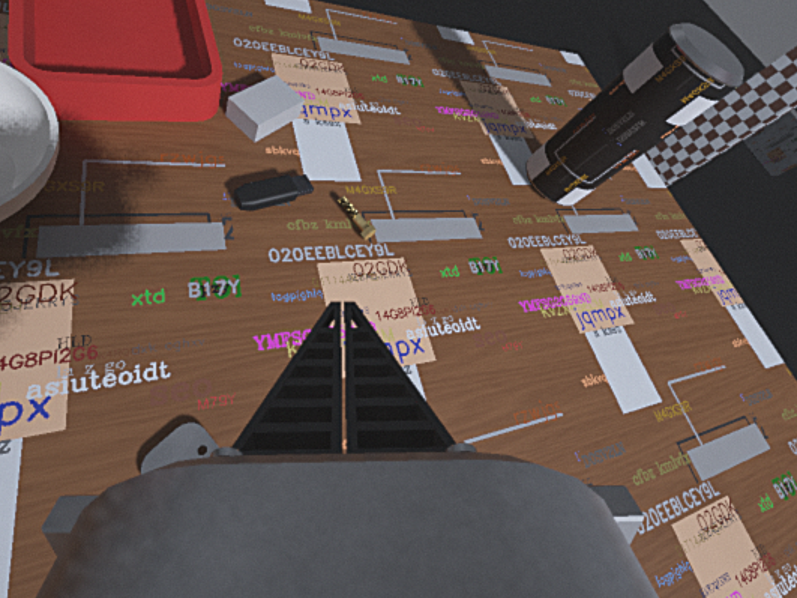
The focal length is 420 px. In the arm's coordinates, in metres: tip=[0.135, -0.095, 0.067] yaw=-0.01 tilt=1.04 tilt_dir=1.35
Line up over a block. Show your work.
Block: pixel (264, 107)
Spot straight below the gripper: (278, 375)
Gap right in the picture ≈ -0.024 m
Gap up in the picture ≈ 0.161 m
Picture right, in the arm's axes = (cos(yaw), sin(yaw)) = (cos(-0.01), sin(-0.01)) = (1.000, -0.010)
Picture up, in the arm's axes = (-sin(yaw), cos(yaw)) = (0.010, 1.000)
Move = gap right × picture right + gap up × picture up = -0.024 × (1.000, -0.010) + 0.161 × (0.010, 1.000) = (-0.022, 0.161) m
New position = tip + move = (0.135, -0.095) + (-0.022, 0.161) = (0.113, 0.066) m
Length of the move = √((-0.022)² + 0.161²) = 0.162 m
Lined up before the move (within 0.02 m)? 0.162 ≥ 0.02, so no
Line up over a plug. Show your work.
Plug: pixel (272, 191)
Spot straight below the gripper: (278, 375)
Gap right in the picture ≈ -0.013 m
Gap up in the picture ≈ 0.101 m
Picture right, in the arm's axes = (cos(yaw), sin(yaw)) = (cos(-0.01), sin(-0.01)) = (1.000, -0.010)
Picture up, in the arm's axes = (-sin(yaw), cos(yaw)) = (0.010, 1.000)
Move = gap right × picture right + gap up × picture up = -0.013 × (1.000, -0.010) + 0.101 × (0.010, 1.000) = (-0.012, 0.101) m
New position = tip + move = (0.135, -0.095) + (-0.012, 0.101) = (0.123, 0.006) m
Length of the move = √((-0.012)² + 0.101²) = 0.102 m
Lined up before the move (within 0.02 m)? 0.102 ≥ 0.02, so no
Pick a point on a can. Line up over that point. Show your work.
Can: pixel (635, 113)
Spot straight below the gripper: (278, 375)
Gap right in the picture ≈ 0.201 m
Gap up in the picture ≈ 0.157 m
Picture right, in the arm's axes = (cos(yaw), sin(yaw)) = (cos(-0.01), sin(-0.01)) = (1.000, -0.010)
Picture up, in the arm's axes = (-sin(yaw), cos(yaw)) = (0.010, 1.000)
Move = gap right × picture right + gap up × picture up = 0.201 × (1.000, -0.010) + 0.157 × (0.010, 1.000) = (0.203, 0.155) m
New position = tip + move = (0.135, -0.095) + (0.203, 0.155) = (0.338, 0.060) m
Length of the move = √(0.203² + 0.155²) = 0.255 m
Lined up before the move (within 0.02 m)? 0.255 ≥ 0.02, so no
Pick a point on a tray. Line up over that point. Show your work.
Tray: pixel (110, 20)
Spot straight below the gripper: (278, 375)
Gap right in the picture ≈ -0.127 m
Gap up in the picture ≈ 0.217 m
Picture right, in the arm's axes = (cos(yaw), sin(yaw)) = (cos(-0.01), sin(-0.01)) = (1.000, -0.010)
Picture up, in the arm's axes = (-sin(yaw), cos(yaw)) = (0.010, 1.000)
Move = gap right × picture right + gap up × picture up = -0.127 × (1.000, -0.010) + 0.217 × (0.010, 1.000) = (-0.125, 0.218) m
New position = tip + move = (0.135, -0.095) + (-0.125, 0.218) = (0.010, 0.123) m
Length of the move = √((-0.125)² + 0.218²) = 0.251 m
Lined up before the move (within 0.02 m)? 0.251 ≥ 0.02, so no
